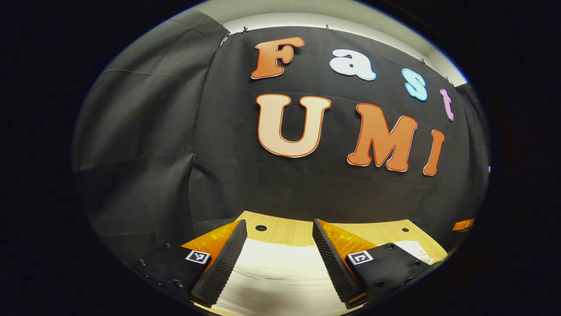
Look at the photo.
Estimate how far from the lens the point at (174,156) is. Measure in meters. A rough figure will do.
0.55

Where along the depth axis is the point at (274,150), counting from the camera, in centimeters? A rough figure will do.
66

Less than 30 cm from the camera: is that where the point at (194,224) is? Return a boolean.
False

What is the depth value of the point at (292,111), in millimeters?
610

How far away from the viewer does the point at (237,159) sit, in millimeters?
721

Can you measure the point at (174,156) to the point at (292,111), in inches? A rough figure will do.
25

